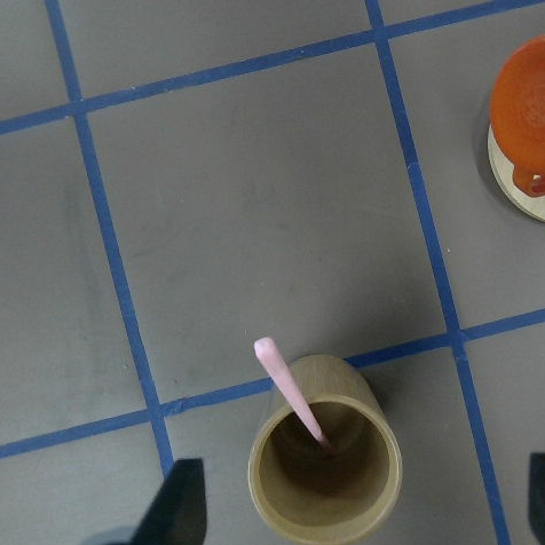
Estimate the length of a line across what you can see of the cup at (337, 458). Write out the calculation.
Real span ~ 7.9 cm
Edge pixels: (261, 429), (400, 483)
Span in the image = sqrt((400 - 261)**2 + (483 - 429)**2) = 149 px
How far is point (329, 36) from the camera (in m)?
0.406
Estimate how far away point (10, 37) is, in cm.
40.2
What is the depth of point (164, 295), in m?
0.407
